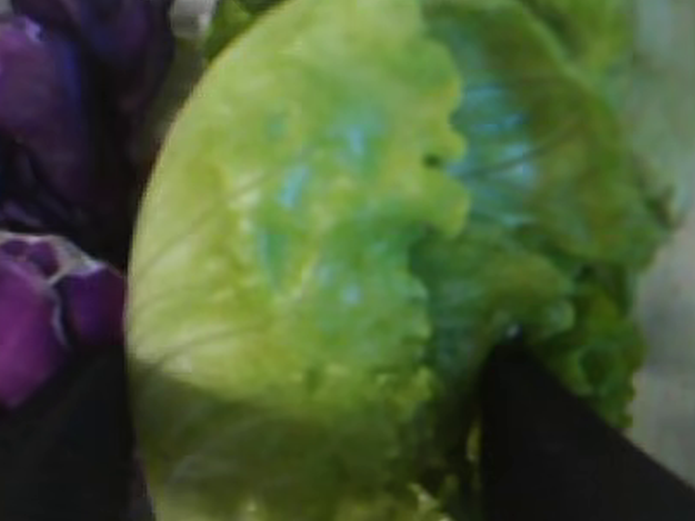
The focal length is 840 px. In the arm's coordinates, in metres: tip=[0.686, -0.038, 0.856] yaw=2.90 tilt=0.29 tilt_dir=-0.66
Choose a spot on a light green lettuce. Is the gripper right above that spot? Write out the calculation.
Light green lettuce: at (319, 242)
Where the gripper would land: (305, 414)
Error right in the picture ≈ 0.006 m
Error up in the picture ≈ 0.032 m
Picture right, in the arm's axes = (cos(yaw), sin(yaw)) = (cos(2.90), sin(2.90)) = (-0.971, 0.239)
Picture up, in the arm's axes = (-sin(yaw), cos(yaw)) = (-0.239, -0.971)
Move = error right · picture right + error up · picture up = 0.006 · (-0.971, 0.239) + 0.032 · (-0.239, -0.971) = (-0.013, -0.030) m
New position = tip + move = (0.686, -0.038) + (-0.013, -0.030) = (0.673, -0.068) m
Length of the move = √((-0.013)² + (-0.030)²) = 0.033 m
Lined up (within 0.02 m)? 0.033 ≥ 0.02, so no
